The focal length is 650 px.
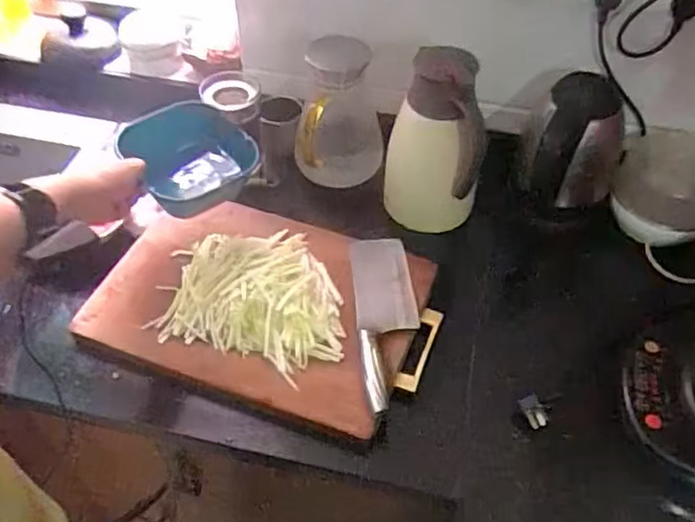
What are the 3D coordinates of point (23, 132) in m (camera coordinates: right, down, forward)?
(-0.551, -0.218, 1.111)

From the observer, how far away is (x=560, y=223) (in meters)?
0.911

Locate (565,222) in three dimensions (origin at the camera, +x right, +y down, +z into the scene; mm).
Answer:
(307, -54, 911)

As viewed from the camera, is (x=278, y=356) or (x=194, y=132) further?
(x=194, y=132)

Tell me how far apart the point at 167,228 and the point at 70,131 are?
32.0cm

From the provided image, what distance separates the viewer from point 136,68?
3.740ft

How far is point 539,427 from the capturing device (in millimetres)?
739

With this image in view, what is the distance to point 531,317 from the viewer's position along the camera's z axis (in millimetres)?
867

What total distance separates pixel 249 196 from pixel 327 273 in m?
0.266

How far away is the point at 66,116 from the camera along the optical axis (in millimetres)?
1120

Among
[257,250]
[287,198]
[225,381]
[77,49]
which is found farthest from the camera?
[77,49]

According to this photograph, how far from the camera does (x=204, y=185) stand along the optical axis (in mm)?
839

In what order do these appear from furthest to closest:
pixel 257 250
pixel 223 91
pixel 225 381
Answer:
pixel 223 91, pixel 257 250, pixel 225 381

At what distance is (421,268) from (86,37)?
29.62 inches

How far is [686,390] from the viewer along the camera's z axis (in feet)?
2.327

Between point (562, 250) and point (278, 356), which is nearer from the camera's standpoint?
point (278, 356)

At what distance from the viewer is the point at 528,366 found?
2.669ft

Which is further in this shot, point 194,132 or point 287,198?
point 287,198

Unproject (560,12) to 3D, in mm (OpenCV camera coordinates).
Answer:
(281, -328, 858)

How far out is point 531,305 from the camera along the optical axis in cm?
87.9

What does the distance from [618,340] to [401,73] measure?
0.490m

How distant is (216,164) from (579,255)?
514 mm

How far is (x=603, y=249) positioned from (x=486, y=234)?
0.528 feet
